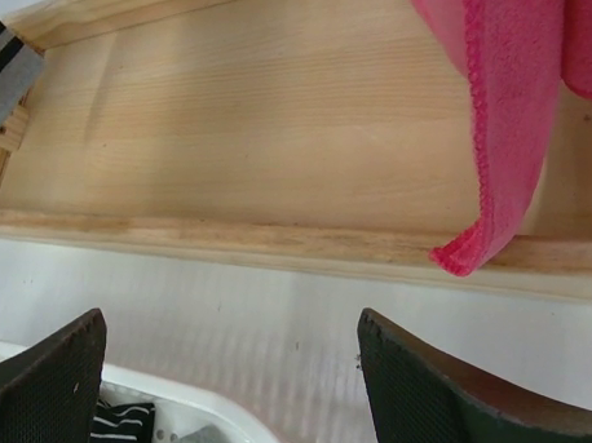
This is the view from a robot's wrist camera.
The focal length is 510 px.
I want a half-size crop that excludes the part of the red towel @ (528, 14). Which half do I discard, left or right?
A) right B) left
A) right
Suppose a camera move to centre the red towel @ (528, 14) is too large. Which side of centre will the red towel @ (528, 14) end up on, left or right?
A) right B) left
B) left
